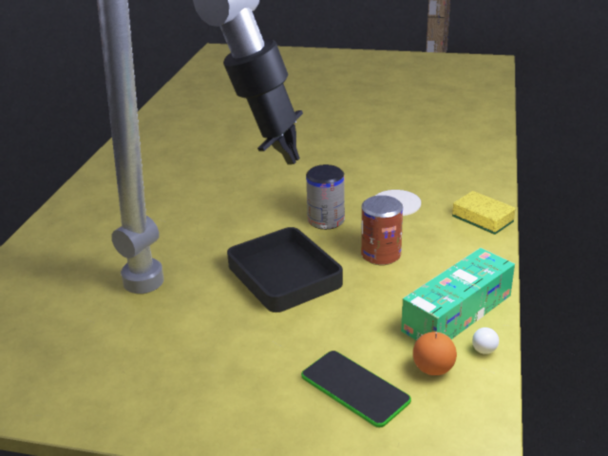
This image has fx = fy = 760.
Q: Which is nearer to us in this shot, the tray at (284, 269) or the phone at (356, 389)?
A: the phone
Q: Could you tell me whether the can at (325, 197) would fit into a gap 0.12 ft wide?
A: no
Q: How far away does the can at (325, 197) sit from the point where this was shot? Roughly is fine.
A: 5 ft
